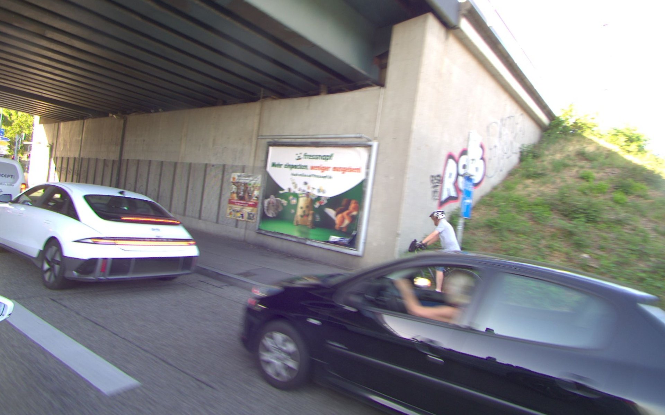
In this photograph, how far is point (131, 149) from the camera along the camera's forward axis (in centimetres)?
1609

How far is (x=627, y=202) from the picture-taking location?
963 centimetres

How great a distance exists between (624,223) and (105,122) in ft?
72.5

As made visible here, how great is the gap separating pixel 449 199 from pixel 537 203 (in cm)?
258

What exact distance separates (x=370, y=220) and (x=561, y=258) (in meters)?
4.51

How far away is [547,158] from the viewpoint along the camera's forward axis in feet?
43.8

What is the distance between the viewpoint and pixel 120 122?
1692cm

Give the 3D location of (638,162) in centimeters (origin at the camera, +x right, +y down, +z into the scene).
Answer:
(1052, -183, 1181)

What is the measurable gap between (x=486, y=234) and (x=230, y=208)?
8.01 meters

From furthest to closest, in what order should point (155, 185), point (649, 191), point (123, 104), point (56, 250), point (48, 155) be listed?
point (48, 155) > point (123, 104) > point (155, 185) > point (649, 191) > point (56, 250)

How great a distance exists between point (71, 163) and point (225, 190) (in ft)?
49.1

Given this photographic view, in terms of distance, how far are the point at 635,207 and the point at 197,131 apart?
14.2 metres

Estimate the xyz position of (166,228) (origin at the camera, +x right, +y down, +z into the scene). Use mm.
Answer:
(-2652, 177, 5394)

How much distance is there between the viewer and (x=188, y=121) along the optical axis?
44.1 feet

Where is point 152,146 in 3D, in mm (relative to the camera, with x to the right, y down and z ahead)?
(-7968, -2970, 14972)

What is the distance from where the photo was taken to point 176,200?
1372 centimetres

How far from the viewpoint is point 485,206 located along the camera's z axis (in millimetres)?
10725

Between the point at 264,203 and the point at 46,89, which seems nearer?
the point at 264,203

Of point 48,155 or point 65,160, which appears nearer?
point 65,160

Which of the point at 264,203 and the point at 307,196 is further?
the point at 264,203

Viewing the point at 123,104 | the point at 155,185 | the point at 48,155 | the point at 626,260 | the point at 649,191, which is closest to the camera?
the point at 626,260

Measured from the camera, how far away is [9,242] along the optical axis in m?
5.70

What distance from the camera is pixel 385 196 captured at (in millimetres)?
8242
